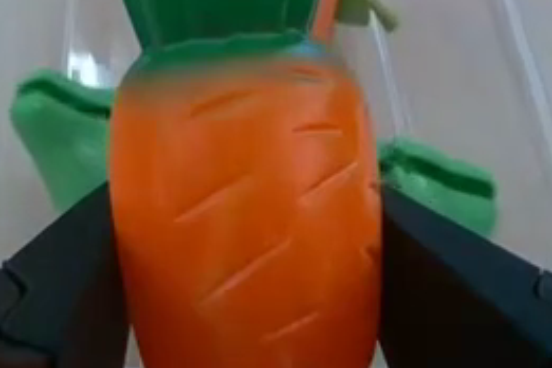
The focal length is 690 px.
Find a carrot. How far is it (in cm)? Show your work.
Location: (244, 161)
Edge pixels: (110, 183), (377, 181)
Size in pixels = sqrt((377 - 110)^2 + (183 - 181)^2) = 267 px
True size ≈ 3.5 cm
Distance = focal length * true size / size in pixels = 690 * 3.5 / 267 = 9.0 cm
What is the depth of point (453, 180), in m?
0.13
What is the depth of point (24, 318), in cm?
6.4
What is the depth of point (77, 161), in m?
0.12
